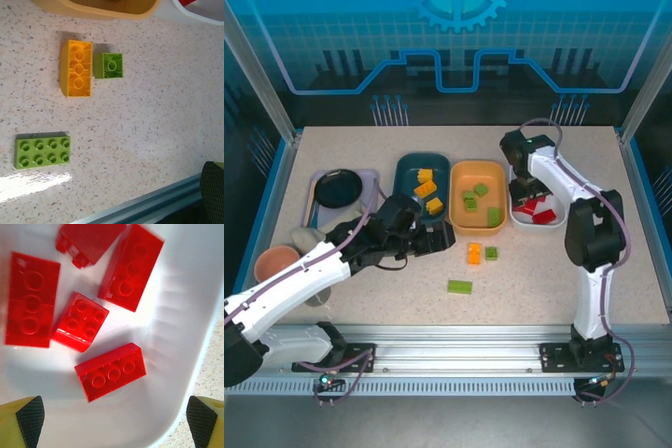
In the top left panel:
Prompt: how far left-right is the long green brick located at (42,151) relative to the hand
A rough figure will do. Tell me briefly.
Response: Approximately 2 inches to the left.

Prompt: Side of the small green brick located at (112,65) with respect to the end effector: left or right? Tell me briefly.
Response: Right.

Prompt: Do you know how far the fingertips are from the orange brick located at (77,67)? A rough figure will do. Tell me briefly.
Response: The gap is 8 inches.

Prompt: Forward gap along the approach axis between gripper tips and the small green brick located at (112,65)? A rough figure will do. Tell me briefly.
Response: About 9 inches along the axis.

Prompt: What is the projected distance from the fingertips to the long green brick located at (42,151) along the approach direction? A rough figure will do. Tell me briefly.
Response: It's 5 inches.

